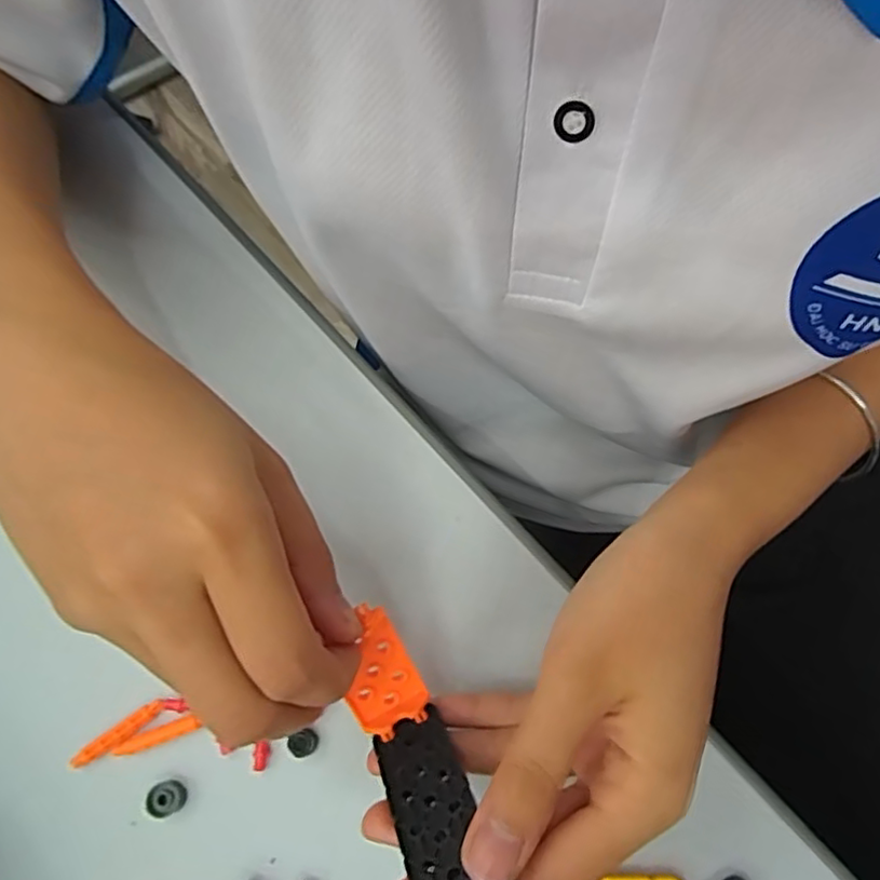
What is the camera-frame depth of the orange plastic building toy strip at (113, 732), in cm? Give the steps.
Edges: (70, 766), (162, 701)
Physical span across the view ≈ 4.3 cm
Apparent span = sqrt((162 - 70)^2 + (766 - 701)^2) = 113 px
Focal length ≈ 670 px
Distance = focal length * physical span / apparent span = 670 * 4.3 / 113 = 25.5 cm
